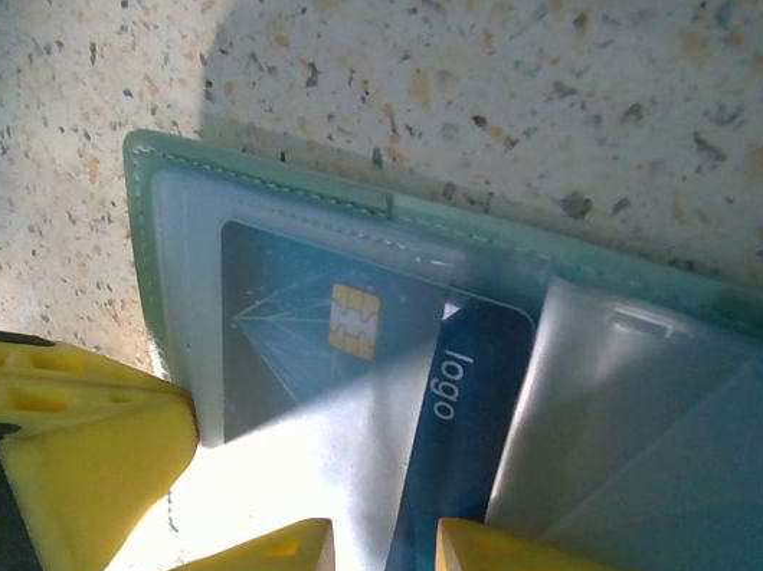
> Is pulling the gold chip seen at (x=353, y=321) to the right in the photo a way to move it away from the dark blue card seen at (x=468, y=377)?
no
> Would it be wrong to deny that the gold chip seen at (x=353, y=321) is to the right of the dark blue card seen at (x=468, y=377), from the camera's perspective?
no
